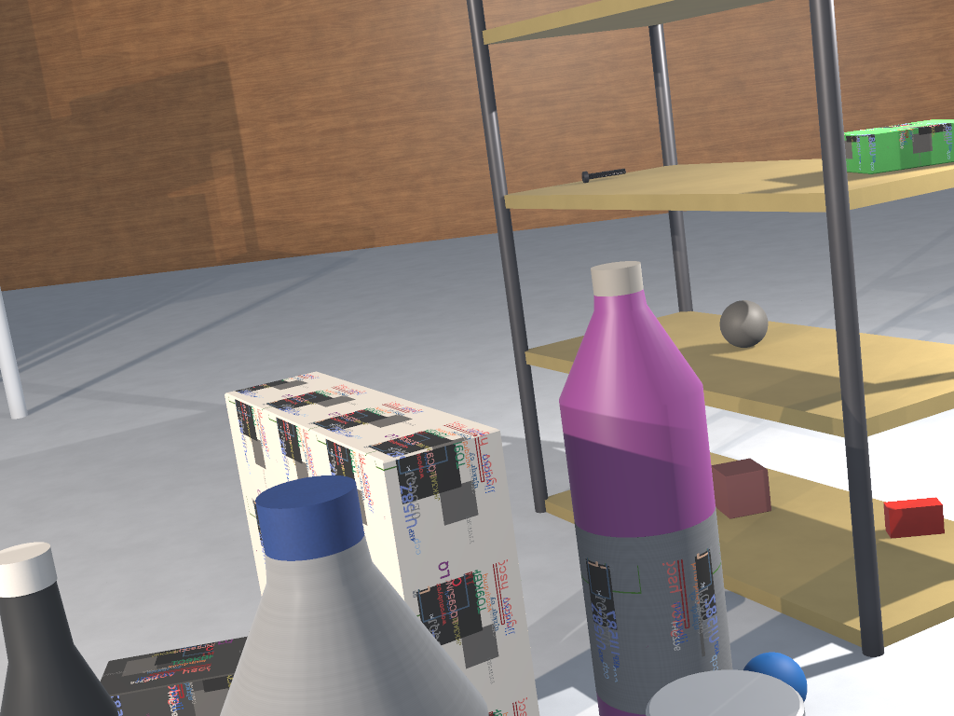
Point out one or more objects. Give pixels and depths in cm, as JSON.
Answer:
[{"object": "box", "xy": [900, 146], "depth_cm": 90.1}]

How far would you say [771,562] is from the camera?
1.028 m

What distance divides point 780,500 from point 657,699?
0.574 meters

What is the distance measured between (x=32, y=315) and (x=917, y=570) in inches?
123.79

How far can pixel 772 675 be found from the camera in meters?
0.788

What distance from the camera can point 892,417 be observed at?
2.823ft

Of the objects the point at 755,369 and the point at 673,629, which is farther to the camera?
the point at 755,369

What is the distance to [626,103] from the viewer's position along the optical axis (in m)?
3.928

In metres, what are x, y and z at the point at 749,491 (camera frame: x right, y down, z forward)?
(0.252, 0.123, 1.140)

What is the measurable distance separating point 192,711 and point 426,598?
0.394 m

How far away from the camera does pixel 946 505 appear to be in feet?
3.724

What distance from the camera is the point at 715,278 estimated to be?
8.459 ft

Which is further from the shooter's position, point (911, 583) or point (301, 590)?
point (911, 583)

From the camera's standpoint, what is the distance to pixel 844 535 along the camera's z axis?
41.90 inches

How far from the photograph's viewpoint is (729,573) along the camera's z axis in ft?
3.339

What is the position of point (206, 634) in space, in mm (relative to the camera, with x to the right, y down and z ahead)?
(-237, 241, 1079)

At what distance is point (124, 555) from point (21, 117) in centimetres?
343.1

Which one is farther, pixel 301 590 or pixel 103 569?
pixel 103 569
